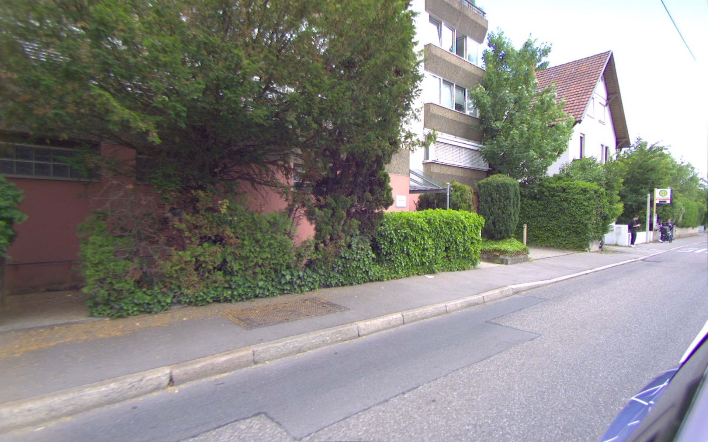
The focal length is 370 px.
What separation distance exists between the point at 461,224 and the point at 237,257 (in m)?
6.24

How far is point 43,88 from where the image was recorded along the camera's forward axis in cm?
320

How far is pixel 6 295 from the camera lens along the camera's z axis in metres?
5.11

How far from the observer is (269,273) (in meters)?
6.19

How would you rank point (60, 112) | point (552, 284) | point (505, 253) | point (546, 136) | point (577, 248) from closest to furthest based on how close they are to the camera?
point (60, 112) → point (552, 284) → point (505, 253) → point (577, 248) → point (546, 136)

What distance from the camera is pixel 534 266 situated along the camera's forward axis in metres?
11.2

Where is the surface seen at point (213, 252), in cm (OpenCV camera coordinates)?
(-200, 51, 541)

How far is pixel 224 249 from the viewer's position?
18.2 ft

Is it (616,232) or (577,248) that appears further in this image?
(616,232)

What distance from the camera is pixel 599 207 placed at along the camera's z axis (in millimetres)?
16580

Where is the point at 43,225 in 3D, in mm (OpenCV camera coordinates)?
(-5503, 157, 6589)

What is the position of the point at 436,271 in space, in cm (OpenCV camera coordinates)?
(215, 130, 909)

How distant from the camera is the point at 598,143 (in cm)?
2602

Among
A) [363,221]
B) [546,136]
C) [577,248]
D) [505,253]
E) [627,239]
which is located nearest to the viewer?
[363,221]

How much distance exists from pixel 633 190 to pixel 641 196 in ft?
2.40

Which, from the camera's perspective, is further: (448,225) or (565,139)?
(565,139)

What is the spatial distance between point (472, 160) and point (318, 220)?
47.8ft

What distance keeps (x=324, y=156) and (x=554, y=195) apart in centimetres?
1547

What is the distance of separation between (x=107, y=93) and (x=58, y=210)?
4764 millimetres

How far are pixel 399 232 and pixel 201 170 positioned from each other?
14.4 feet

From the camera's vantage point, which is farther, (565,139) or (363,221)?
(565,139)

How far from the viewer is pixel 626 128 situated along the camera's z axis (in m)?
28.6

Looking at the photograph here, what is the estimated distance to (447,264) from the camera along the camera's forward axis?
950 centimetres
